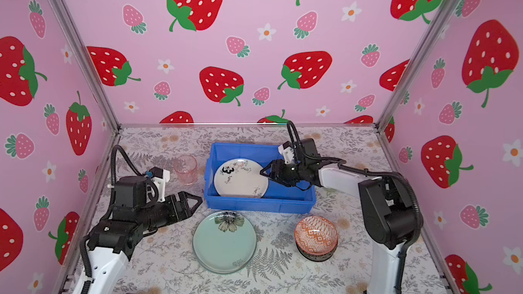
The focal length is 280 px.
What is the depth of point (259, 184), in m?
1.018
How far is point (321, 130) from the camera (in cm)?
123.1
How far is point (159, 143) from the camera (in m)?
1.180
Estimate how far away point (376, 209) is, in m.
0.548
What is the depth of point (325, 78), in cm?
109.8
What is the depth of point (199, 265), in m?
0.850
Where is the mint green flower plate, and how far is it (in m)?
(224, 242), 0.893 m
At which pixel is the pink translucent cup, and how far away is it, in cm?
(186, 169), 108.9 cm
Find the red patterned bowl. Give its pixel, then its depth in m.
(316, 236), 0.839 m
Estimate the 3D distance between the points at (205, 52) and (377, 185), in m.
0.733
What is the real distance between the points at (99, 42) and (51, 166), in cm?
45.2
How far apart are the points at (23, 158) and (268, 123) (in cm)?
90.4
